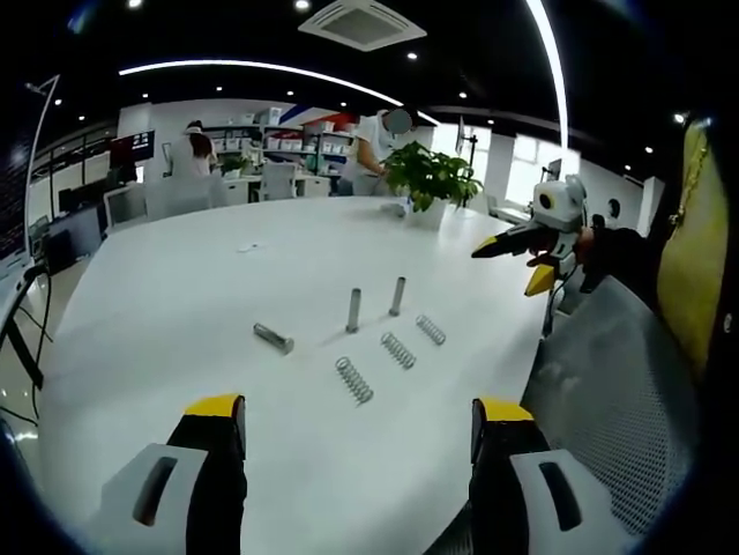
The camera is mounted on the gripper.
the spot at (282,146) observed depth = 461.4 cm
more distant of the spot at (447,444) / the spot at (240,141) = The spot at (240,141)
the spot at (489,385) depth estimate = 24.3 cm
